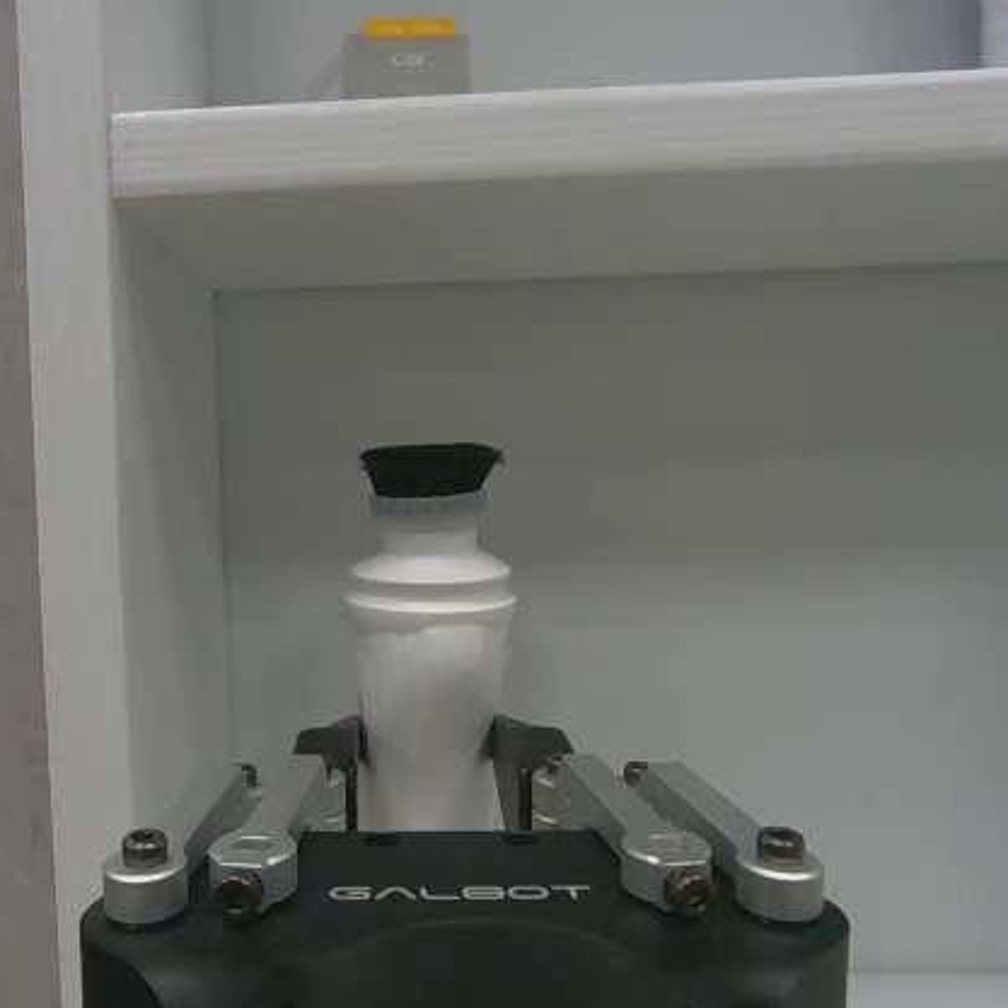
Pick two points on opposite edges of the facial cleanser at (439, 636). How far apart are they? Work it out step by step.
Actual size ≈ 3.4 cm
Edge pixels: (358, 636), (508, 636)
Size in the image = 508 − 358 = 150 px
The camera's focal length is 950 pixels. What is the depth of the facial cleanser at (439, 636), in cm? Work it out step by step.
Distance = focal length × actual size ÷ size in the image = 950 × 3.4 ÷ 150 = 21.5 cm
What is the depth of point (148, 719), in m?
0.203
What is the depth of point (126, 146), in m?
0.187
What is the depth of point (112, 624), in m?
0.189
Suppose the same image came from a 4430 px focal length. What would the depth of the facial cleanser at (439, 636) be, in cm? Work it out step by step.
Distance = focal length × actual size ÷ size in the image = 4430 × 3.4 ÷ 150 = 100.4 cm
